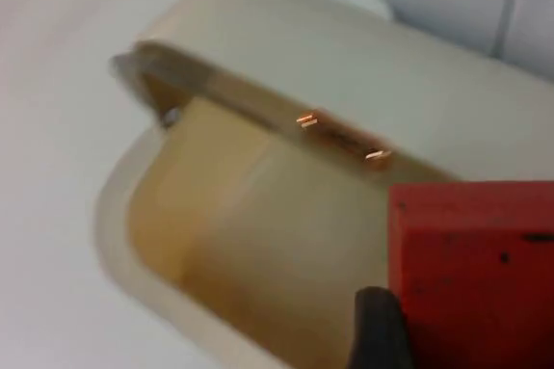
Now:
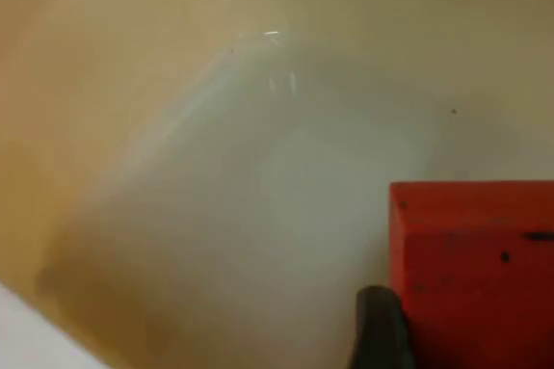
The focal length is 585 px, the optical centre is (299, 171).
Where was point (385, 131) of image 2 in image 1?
[377, 192]
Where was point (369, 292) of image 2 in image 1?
on the gripper
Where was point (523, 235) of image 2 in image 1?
on the gripper
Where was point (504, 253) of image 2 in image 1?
on the gripper
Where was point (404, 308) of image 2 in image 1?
on the gripper
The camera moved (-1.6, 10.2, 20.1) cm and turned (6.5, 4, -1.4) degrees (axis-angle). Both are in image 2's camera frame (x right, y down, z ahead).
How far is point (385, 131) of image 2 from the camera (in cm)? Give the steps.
Match in image 1: (377, 192)
Lens distortion: small
Corrected for the turn = (377, 192) rotated by (-6.5, -4, 1.4) degrees = (335, 260)
Parallax in y = 260 − 131 = 129 px
Pixels from centre = 260 − 171 = 89 px
Depth = (focal length × move down − pixels from centre × move ahead) ÷ parallax = (585 × 10.2 − 89 × 20.1) ÷ 129 = (5967 − 1788.9) ÷ 129 = 4178.1 ÷ 129 = 32.4 cm
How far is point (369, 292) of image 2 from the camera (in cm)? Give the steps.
Match in image 1: it moves with the camera, so can't triangulate
Depth ≈ 11.2 cm
